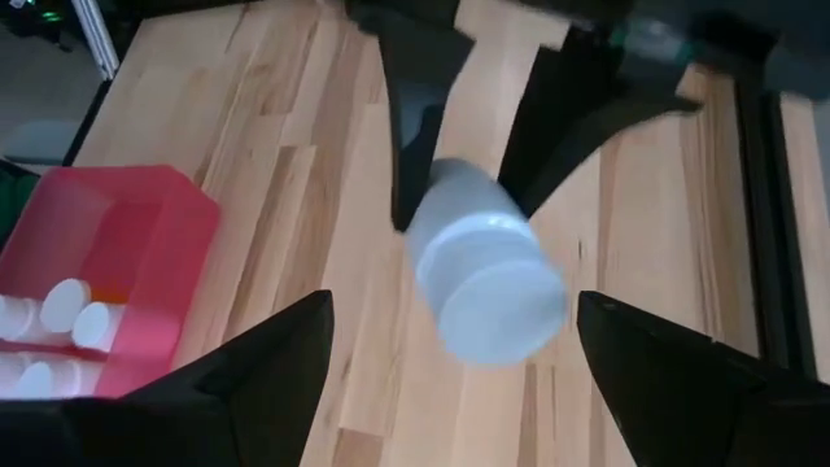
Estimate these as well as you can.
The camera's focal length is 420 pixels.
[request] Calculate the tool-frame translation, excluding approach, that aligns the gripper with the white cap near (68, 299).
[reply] Left by 31.4 centimetres / down by 12.1 centimetres
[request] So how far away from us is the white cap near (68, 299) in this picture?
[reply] 35.5 centimetres
